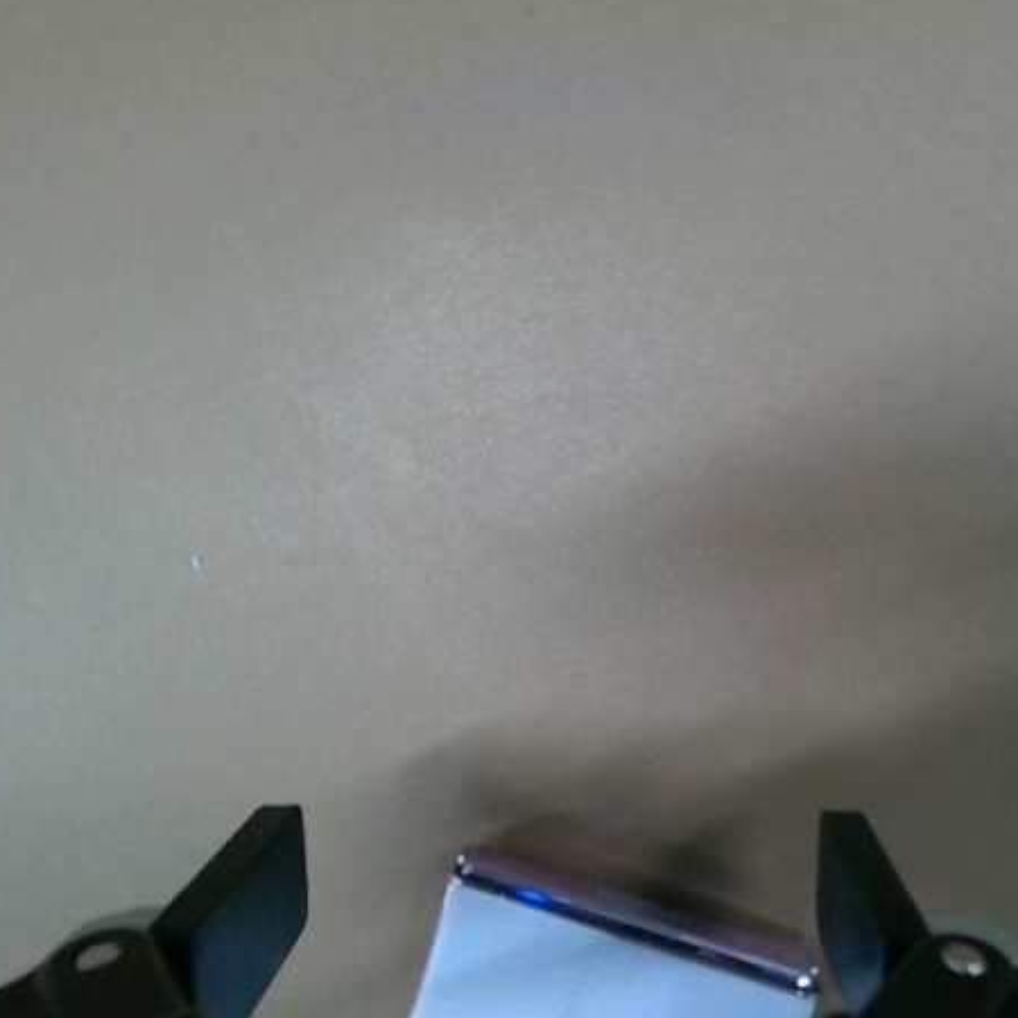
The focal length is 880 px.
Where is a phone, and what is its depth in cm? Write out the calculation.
Location: (550, 962)
Endpoints: (430, 950), (806, 950)
Apparent size = 806 - 430 = 376 px
True size ≈ 7.4 cm
Depth = focal length × true size / apparent size = 880 × 7.4 / 376 = 17.3 cm
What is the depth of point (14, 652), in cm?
19.6
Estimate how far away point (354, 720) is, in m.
0.187
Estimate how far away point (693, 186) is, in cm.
17.2
